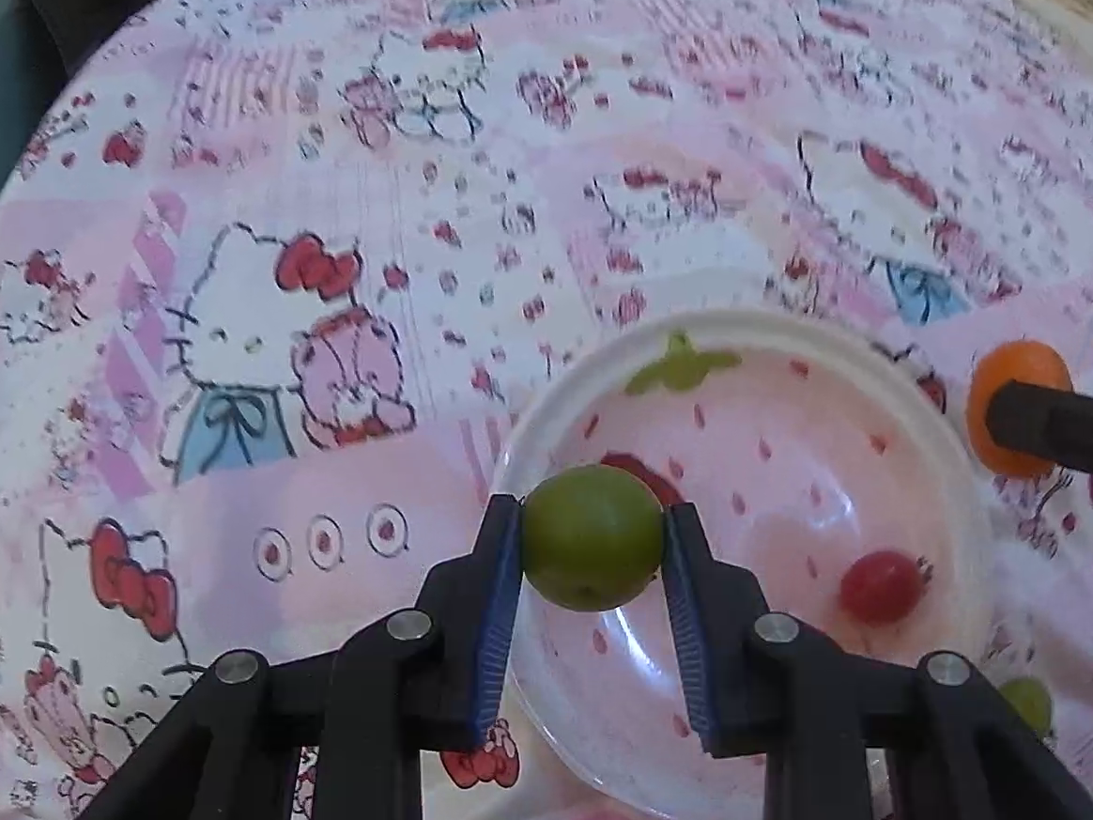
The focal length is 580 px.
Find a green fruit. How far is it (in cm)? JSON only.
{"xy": [593, 524], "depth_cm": 10.7}
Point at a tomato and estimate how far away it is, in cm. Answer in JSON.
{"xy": [885, 583], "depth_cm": 18.2}
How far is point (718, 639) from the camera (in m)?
0.076
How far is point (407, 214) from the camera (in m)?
0.258
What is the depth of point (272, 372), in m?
0.198
